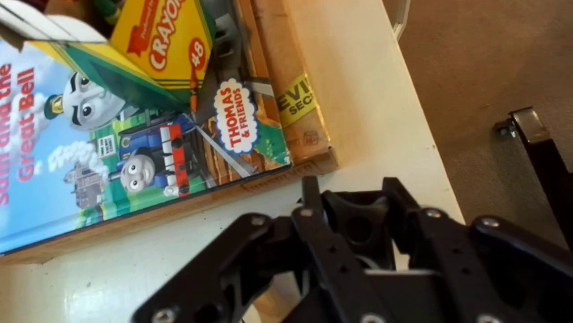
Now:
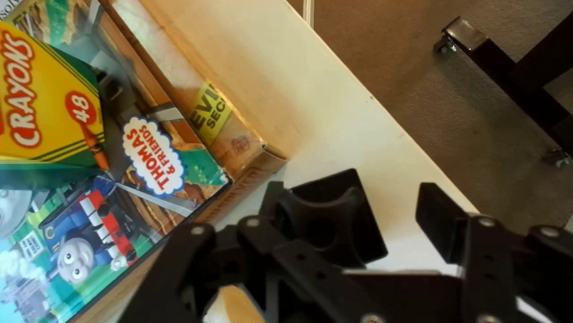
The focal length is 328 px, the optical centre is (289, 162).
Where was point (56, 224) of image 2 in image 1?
[134, 137]
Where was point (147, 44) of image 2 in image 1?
[267, 24]
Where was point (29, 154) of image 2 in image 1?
[153, 74]
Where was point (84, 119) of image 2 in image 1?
[196, 64]
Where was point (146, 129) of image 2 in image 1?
[239, 92]
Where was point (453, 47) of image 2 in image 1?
[513, 133]
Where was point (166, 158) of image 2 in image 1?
[246, 123]
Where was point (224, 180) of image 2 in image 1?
[287, 161]
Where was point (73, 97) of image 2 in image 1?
[196, 42]
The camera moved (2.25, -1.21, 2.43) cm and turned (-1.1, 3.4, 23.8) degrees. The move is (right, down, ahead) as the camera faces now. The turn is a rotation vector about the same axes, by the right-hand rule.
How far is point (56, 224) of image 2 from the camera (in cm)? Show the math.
Same point in image 1: (134, 137)
Lens distortion: small
With the camera's turn undone = (134, 137) rotated by (1.1, -3.4, -23.8) degrees = (112, 201)
Shift in x = 112 - 56 = 56 px
Pixels from centre = 112 - 289 = -177 px
Depth = (focal length * move right - pixels from centre * move ahead) / shift = (328 * 2.25 - (-177) * 2.43) / 56 = (738 - (-430.11)) / 56 = 1168.11 / 56 = 20.9 cm
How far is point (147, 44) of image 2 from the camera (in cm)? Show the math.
Same point in image 1: (267, 24)
Lens distortion: small
With the camera's turn undone = (267, 24) rotated by (1.1, -3.4, -23.8) degrees = (191, 40)
Shift in x = 191 - 147 = 44 px
Pixels from centre = 191 - 289 = -98 px
Depth = (focal length * move right - pixels from centre * move ahead) / shift = (328 * 2.25 - (-98) * 2.43) / 44 = (738 - (-238.14)) / 44 = 976.14 / 44 = 22.2 cm
